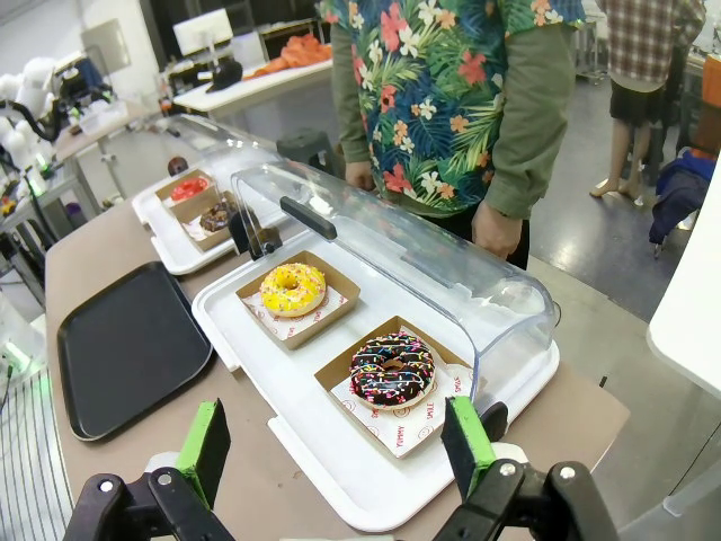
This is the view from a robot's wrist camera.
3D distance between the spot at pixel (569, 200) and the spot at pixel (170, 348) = 2278 mm.
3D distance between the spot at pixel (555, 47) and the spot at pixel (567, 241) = 1631 mm.
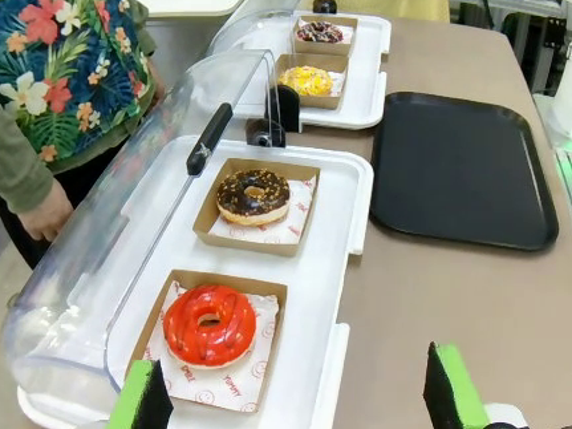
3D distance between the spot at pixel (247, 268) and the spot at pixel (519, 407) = 333 mm.
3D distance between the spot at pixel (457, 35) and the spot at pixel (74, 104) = 844 mm.
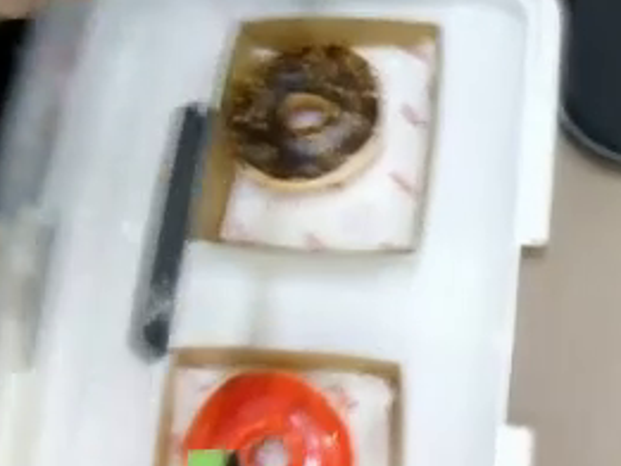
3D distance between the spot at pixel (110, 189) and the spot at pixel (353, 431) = 218 mm.
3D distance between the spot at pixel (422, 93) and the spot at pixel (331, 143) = 66 mm.
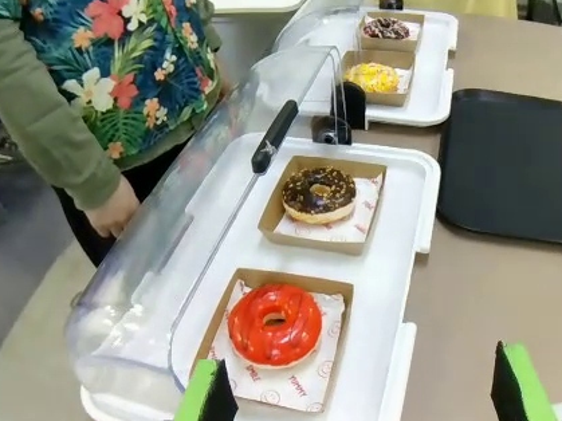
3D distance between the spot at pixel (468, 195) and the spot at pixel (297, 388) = 342 mm.
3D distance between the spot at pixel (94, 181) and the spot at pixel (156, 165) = 204 mm.
